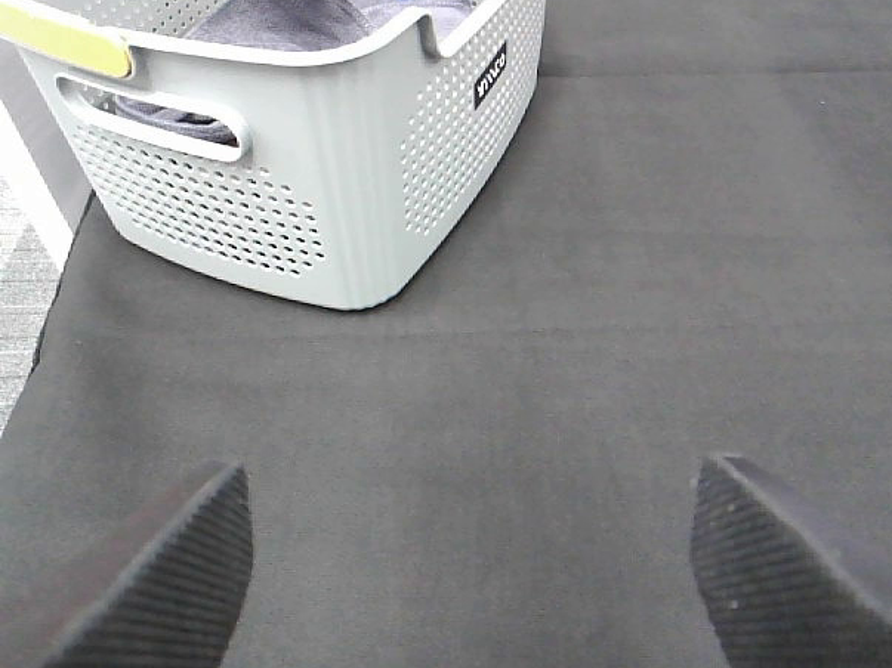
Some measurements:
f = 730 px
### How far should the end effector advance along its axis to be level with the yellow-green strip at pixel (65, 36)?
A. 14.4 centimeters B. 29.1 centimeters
B

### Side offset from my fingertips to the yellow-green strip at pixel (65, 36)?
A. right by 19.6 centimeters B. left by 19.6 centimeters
B

